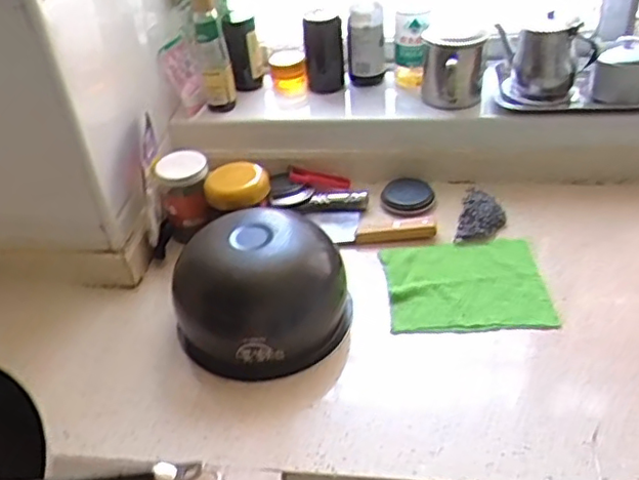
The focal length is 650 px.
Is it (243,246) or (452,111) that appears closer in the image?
(243,246)

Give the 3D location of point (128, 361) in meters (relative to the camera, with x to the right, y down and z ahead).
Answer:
(-0.240, 0.152, 0.811)

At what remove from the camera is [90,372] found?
2.618 ft

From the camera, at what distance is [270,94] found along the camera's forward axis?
45.32 inches

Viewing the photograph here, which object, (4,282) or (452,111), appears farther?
(452,111)

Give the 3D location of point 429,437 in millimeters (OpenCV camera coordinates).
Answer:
(117, 210, 693)

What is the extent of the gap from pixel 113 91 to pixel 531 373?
2.865 feet

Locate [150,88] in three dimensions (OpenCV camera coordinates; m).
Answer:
(-0.310, -0.276, 1.182)

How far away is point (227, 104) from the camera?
1.08 m

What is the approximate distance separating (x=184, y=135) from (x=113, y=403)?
483mm

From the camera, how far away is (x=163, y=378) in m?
0.79

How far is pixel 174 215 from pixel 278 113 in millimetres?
319

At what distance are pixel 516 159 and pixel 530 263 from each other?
0.20 meters

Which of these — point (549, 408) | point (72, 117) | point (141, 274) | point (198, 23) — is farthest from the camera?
point (198, 23)

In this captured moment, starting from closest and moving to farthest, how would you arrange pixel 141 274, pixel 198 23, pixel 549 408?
pixel 549 408, pixel 141 274, pixel 198 23

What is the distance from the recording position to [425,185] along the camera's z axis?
1042mm

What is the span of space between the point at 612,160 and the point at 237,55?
64.0cm

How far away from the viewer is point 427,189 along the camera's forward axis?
3.357 feet

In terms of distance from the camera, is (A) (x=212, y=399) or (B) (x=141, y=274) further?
(B) (x=141, y=274)

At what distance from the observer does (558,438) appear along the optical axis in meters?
0.68

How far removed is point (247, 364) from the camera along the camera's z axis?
0.75 meters

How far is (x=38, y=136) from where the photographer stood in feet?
2.70

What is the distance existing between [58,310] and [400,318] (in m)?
0.47
